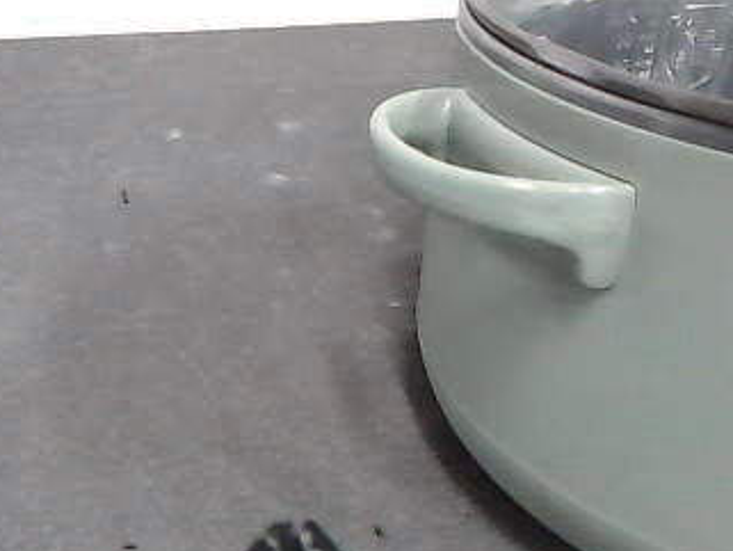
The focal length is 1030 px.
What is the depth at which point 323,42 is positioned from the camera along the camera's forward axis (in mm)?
738

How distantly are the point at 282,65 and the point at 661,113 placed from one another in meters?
0.50

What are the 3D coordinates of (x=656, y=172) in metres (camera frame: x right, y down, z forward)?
(0.059, -0.021, 0.220)

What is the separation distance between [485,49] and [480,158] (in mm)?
27

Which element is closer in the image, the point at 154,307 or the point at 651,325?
the point at 651,325

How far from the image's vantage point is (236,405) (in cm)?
35.9

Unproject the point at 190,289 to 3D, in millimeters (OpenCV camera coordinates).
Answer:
(-74, 6, 431)

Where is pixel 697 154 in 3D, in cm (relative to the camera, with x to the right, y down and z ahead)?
(6.5, -2.4, 21.3)

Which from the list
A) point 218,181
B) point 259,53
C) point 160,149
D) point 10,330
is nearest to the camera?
point 10,330

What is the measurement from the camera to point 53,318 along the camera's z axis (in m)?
0.41

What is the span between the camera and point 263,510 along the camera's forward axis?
311 mm

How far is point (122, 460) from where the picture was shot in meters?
0.33

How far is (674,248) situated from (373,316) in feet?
0.67

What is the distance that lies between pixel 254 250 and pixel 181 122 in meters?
0.17

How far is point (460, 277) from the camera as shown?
0.957ft

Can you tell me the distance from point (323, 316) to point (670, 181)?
21.4 cm

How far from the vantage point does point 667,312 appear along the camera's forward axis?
22.9 centimetres

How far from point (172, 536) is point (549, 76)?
0.549ft

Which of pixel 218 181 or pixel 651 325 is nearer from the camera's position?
pixel 651 325

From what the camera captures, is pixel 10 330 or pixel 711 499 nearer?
pixel 711 499

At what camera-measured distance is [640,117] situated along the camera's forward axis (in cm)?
22.2

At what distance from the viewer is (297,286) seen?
1.426 feet

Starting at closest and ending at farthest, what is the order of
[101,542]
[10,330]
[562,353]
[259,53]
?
1. [562,353]
2. [101,542]
3. [10,330]
4. [259,53]
